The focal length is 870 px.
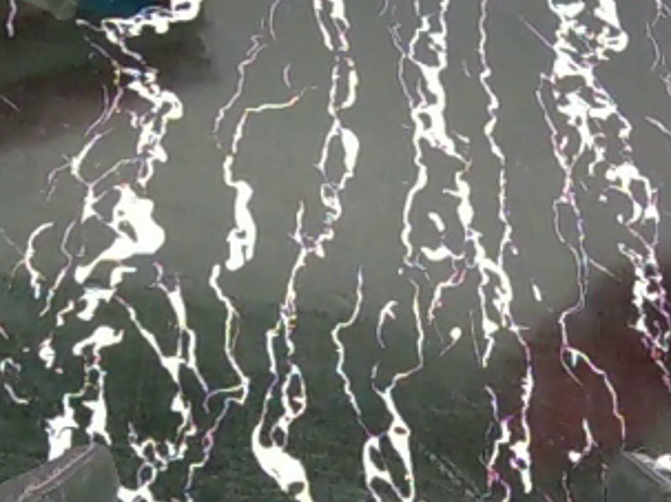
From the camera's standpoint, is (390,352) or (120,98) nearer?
(390,352)

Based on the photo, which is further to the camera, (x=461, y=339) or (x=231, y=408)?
(x=461, y=339)

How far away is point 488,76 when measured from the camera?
551 millimetres

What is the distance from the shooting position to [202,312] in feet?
1.400

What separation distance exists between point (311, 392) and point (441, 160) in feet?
0.551

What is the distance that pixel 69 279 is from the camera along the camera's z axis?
16.44 inches

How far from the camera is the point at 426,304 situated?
0.462 meters

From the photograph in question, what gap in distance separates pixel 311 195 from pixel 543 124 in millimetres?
166

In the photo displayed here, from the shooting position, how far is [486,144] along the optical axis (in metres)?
0.525

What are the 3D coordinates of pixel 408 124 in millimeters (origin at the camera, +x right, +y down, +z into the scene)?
(43, -72, 516)

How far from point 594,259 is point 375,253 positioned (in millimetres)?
136

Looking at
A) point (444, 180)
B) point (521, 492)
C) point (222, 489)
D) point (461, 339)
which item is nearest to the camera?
point (222, 489)

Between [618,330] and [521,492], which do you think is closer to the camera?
[521,492]

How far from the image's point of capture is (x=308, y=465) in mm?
402

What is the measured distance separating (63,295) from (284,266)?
4.32 inches

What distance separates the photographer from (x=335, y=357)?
433 mm

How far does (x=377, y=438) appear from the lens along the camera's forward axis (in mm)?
418

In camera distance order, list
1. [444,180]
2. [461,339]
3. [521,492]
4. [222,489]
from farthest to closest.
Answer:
[444,180]
[461,339]
[521,492]
[222,489]

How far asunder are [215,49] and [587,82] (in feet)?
0.790

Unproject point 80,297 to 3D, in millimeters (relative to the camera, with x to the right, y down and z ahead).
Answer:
(-120, 23, 414)

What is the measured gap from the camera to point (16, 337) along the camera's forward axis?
397 mm

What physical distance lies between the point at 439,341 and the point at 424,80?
171 millimetres

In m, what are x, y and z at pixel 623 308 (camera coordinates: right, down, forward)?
(0.167, 0.033, 0.495)
